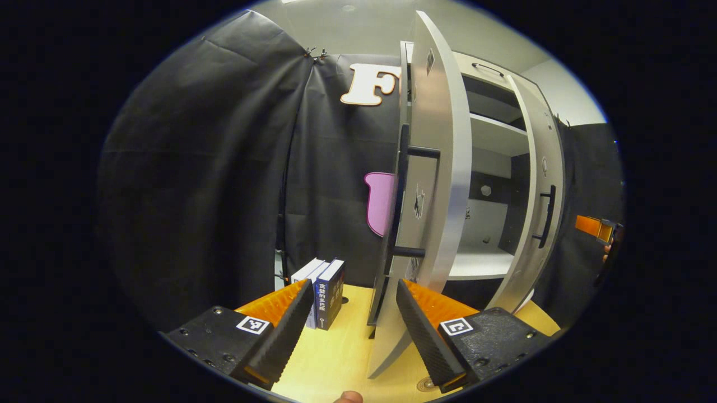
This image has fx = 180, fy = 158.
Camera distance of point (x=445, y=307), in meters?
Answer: Estimated at 0.087 meters.
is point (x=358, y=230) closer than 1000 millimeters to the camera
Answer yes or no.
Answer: Yes.
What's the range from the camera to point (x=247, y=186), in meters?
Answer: Roughly 0.496 meters.
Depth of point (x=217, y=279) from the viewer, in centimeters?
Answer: Estimated at 39.5 centimeters.
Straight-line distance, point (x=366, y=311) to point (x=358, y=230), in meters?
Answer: Somewhere around 0.373 meters.
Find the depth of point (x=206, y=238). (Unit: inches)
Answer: 14.5 inches or so.
